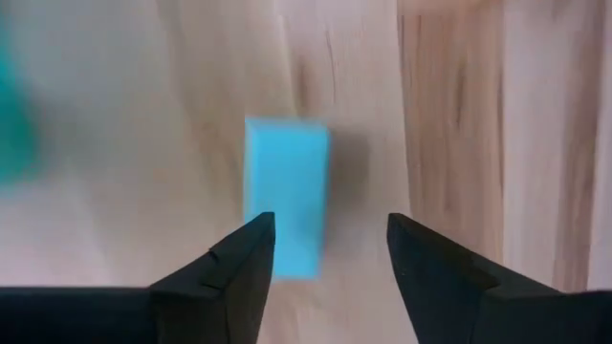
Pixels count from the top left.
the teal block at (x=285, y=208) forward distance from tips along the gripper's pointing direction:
1.0 cm
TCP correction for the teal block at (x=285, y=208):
left by 1.9 cm / up by 0.3 cm
